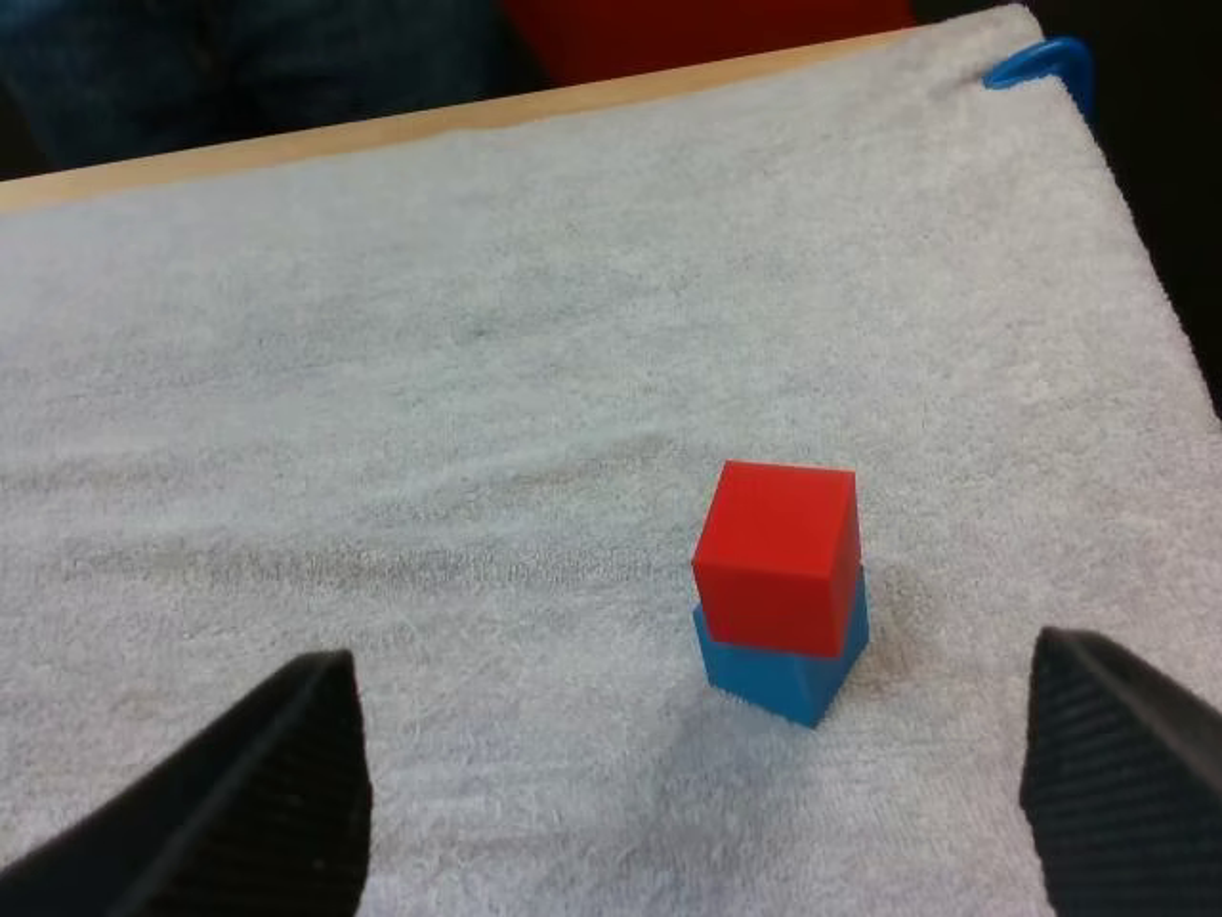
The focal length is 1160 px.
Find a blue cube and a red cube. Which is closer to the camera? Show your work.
Blue cube: at (791, 686), depth ≈ 35.5 cm
Red cube: at (778, 553), depth ≈ 32.2 cm
Comparison: 32.2 < 35.5
Closer: red cube
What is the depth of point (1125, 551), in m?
0.391
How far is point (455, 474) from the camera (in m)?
0.481
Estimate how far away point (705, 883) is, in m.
0.338
